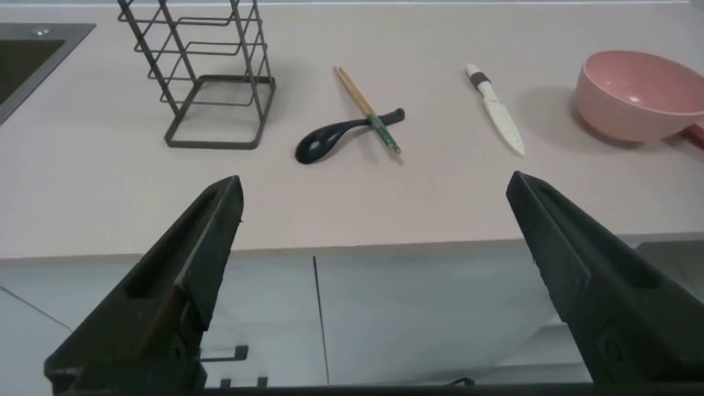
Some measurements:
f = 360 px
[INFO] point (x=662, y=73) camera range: 48.1 cm
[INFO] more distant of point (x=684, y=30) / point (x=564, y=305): Point (x=684, y=30)
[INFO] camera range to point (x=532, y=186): 11.6 cm
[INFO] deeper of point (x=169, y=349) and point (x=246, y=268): Point (x=246, y=268)
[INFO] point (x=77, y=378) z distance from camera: 6.3 cm
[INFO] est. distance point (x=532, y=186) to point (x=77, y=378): 12.4 cm
